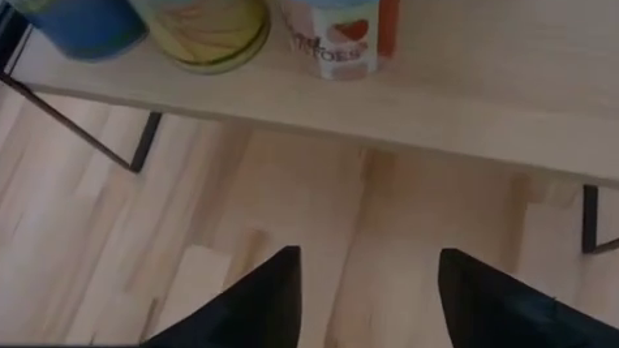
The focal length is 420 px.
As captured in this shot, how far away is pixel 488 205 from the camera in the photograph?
0.357 m

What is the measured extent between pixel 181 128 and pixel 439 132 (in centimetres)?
26.8

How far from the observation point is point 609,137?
0.219 metres

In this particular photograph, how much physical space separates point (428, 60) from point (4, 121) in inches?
16.32

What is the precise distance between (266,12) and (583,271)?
316 millimetres

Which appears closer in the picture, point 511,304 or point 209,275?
point 511,304

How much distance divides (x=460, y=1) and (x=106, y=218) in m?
0.337

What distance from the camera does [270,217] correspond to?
1.223 feet

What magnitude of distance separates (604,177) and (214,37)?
0.216 meters

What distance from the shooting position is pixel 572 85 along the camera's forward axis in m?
0.233

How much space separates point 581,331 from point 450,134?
6.99 inches

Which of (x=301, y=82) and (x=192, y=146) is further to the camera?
(x=192, y=146)

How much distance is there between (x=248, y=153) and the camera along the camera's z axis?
397mm

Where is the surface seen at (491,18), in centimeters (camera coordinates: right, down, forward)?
(11.1, -9.5, 25.4)

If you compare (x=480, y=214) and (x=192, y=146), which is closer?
(x=480, y=214)

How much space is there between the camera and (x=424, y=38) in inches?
9.98

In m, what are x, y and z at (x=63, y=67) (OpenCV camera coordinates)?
(-0.146, -0.063, 0.265)

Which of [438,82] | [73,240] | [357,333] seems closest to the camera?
[438,82]

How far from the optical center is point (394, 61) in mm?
249

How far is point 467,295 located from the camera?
86 millimetres

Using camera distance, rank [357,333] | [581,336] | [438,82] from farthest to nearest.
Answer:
[357,333] → [438,82] → [581,336]

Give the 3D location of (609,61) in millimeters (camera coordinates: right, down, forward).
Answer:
(175, -66, 236)

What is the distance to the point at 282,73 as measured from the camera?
9.87 inches
